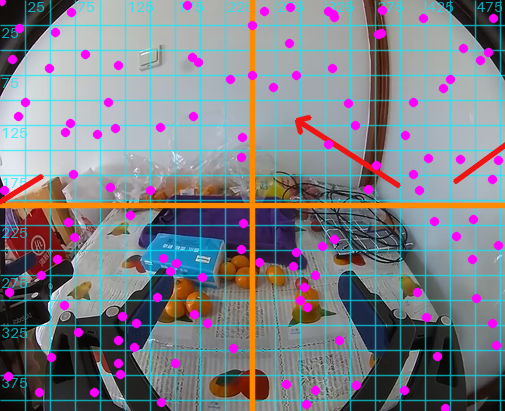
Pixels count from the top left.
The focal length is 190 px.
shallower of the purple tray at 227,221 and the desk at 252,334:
the desk
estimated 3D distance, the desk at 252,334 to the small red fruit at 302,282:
12.9cm
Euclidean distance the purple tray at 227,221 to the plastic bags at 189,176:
18.4cm
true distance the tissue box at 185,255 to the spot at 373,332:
32.3cm
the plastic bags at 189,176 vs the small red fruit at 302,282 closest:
the small red fruit
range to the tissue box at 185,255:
33.1cm
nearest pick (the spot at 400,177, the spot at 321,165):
the spot at 400,177
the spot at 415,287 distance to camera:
30.0cm
